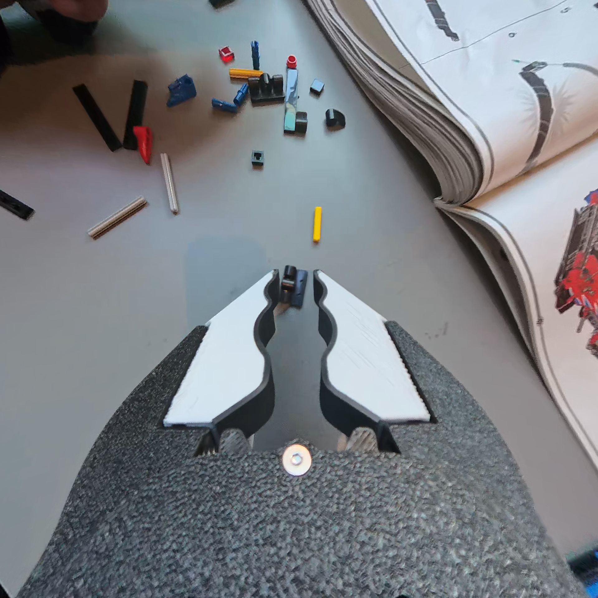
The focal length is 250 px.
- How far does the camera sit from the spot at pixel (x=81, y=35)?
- Roughly 16.8 cm.
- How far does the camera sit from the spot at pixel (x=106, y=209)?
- Roughly 15.9 cm.
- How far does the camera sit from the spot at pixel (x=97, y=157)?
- Roughly 16.2 cm.
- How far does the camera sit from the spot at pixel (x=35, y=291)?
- Roughly 14.9 cm.
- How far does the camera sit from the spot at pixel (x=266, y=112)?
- Roughly 17.7 cm.
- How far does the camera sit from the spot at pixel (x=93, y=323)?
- Roughly 15.0 cm.
